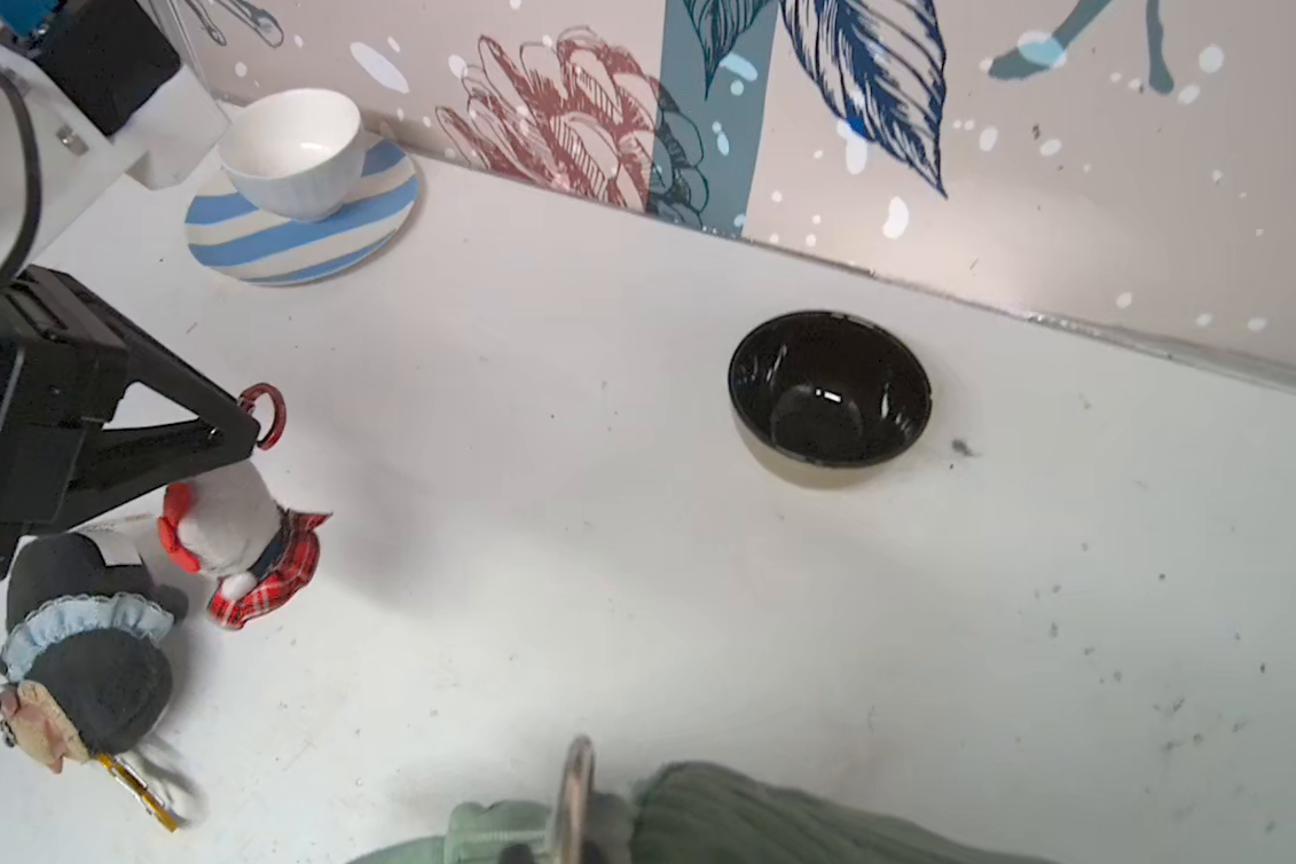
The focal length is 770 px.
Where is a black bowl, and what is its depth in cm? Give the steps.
Pixel: (832, 393)
Edges: (729, 390), (931, 390)
Size in pixels = 931 - 729 = 202 px
Actual size ≈ 11.4 cm
Distance from the camera = focal length * actual size / size in pixels = 770 * 11.4 / 202 = 43.5 cm
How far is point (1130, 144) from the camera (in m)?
0.494
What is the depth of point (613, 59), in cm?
61.7
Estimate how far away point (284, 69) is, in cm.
78.0
